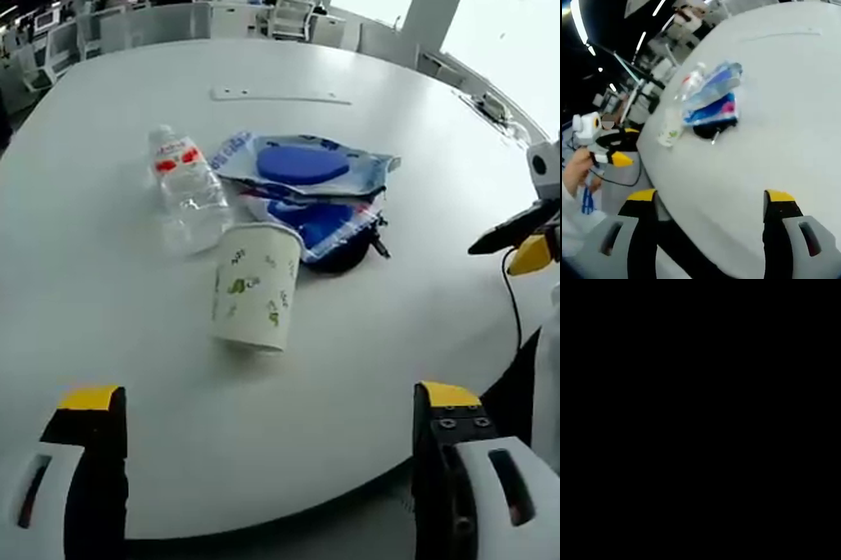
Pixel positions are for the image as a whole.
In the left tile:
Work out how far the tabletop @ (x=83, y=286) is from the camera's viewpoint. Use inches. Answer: 8.3 in
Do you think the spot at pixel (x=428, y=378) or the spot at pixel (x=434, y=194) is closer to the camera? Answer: the spot at pixel (x=428, y=378)
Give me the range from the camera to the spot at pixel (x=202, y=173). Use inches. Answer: 9.1 in
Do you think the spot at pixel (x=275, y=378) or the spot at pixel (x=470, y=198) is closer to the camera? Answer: the spot at pixel (x=275, y=378)
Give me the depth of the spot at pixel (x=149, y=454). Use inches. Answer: 6.3 in
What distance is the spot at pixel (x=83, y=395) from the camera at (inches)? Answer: 3.2 in
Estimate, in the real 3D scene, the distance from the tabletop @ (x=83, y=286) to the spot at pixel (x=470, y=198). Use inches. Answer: 23.7 in
